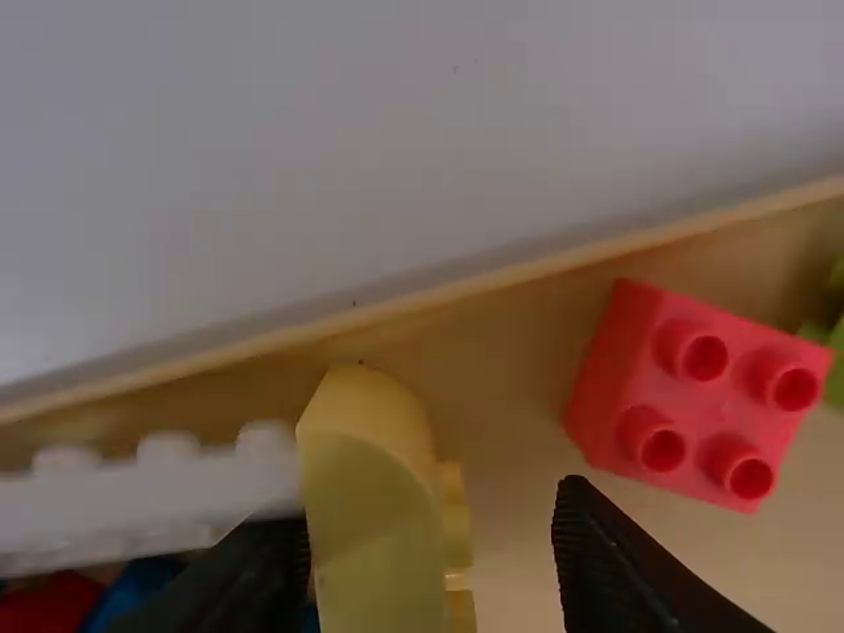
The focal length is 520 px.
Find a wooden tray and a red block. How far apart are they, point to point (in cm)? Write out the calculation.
Wooden tray: pixel (488, 346), depth: about 10.4 cm
Red block: pixel (693, 398), depth: about 8.7 cm
Difference across the image: about 3.4 cm
Depth difference = 10.4 - 8.7 = 1.7 cm
Straight-line distance = sqrt(difference across the image^2 + depth difference^2) = sqrt(3.4^2 + 1.7^2) = 3.8 cm
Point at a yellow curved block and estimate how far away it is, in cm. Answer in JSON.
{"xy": [388, 514], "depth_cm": 7.6}
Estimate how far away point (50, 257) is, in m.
0.098
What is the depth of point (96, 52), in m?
0.091
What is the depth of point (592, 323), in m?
0.104
